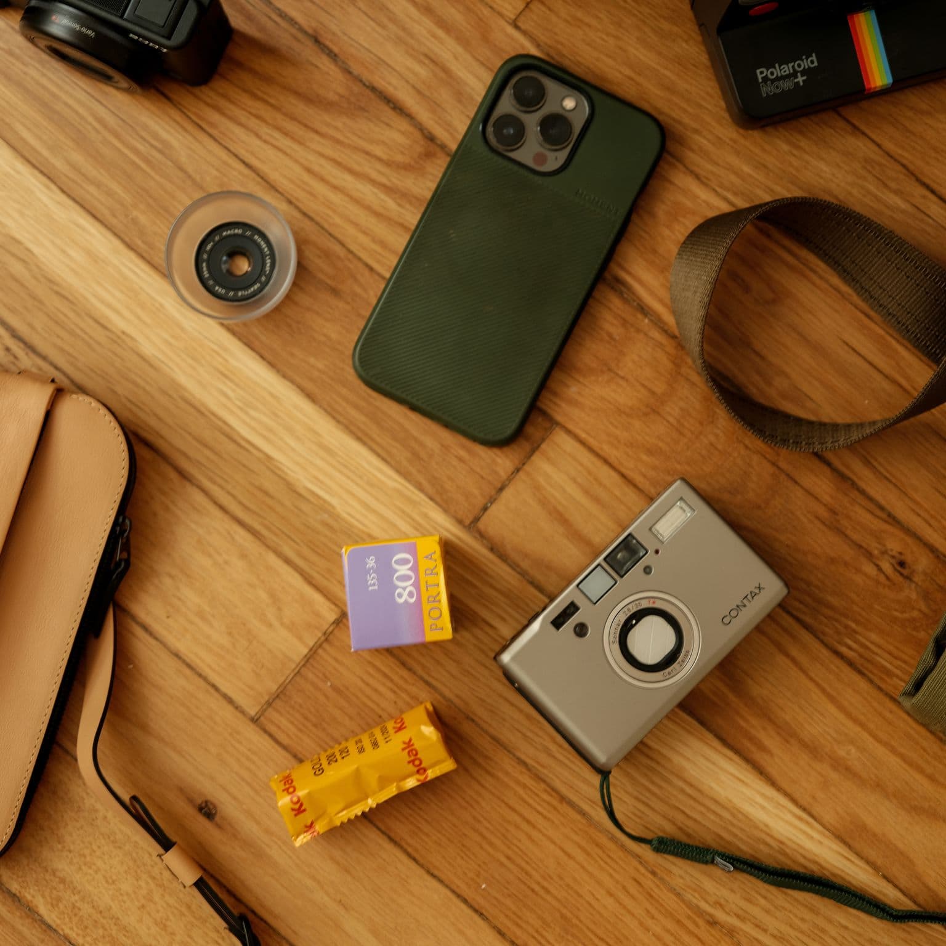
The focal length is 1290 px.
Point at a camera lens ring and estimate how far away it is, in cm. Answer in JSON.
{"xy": [650, 672], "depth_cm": 50.8}
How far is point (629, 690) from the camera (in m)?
0.507
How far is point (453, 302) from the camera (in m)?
0.525
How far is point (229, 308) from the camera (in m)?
0.533
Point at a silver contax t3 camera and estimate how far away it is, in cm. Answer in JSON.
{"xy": [640, 627], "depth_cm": 50.8}
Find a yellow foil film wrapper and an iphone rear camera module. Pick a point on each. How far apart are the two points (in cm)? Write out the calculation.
Yellow foil film wrapper: at (363, 773), depth ≈ 51.2 cm
Iphone rear camera module: at (537, 121), depth ≈ 52.4 cm
Gap across the image ≈ 27.1 cm
Depth gap = 52.4 - 51.2 = 1.2 cm
Straight-line distance = √(gap across the image² + depth gap²) = √(27.1² + 1.2²) = 27.1 cm
